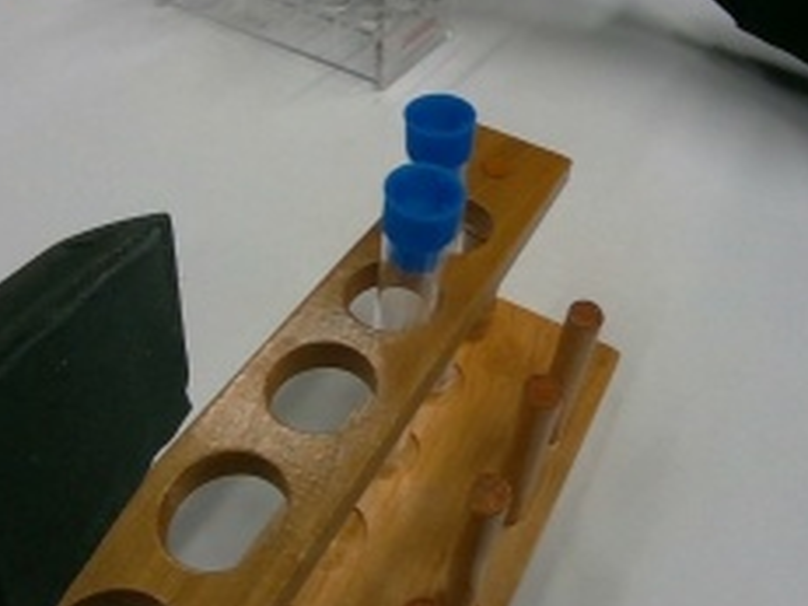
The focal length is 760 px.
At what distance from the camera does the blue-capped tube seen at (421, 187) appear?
The camera is 157mm from the blue-capped tube seen at (421, 187).

